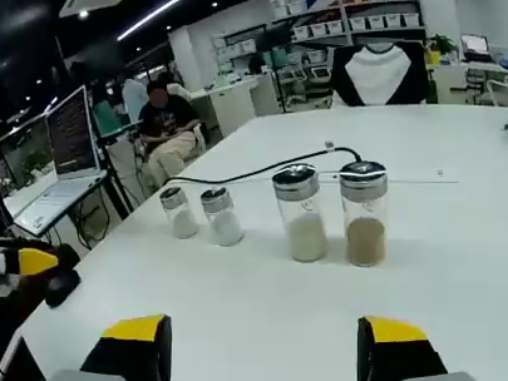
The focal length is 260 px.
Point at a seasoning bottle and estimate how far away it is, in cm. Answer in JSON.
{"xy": [296, 183], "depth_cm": 29.4}
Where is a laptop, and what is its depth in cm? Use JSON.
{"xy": [75, 161], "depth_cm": 63.2}
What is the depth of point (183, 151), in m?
2.10
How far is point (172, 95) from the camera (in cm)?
215.2
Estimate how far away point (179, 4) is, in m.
4.14
